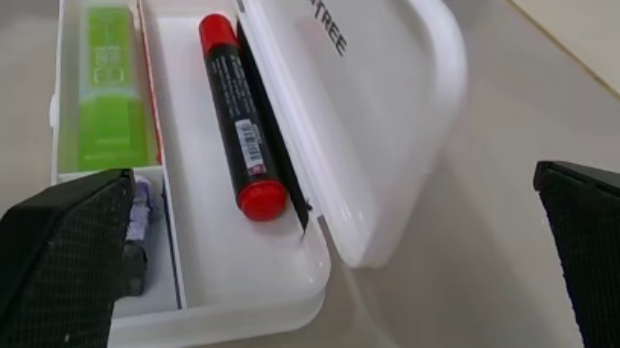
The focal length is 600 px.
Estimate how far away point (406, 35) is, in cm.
14.4
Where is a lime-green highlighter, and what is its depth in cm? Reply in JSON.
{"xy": [110, 102], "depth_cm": 22.8}
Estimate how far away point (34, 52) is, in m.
0.28
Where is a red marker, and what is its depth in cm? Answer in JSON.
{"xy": [262, 195], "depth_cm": 20.2}
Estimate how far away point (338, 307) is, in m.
0.20
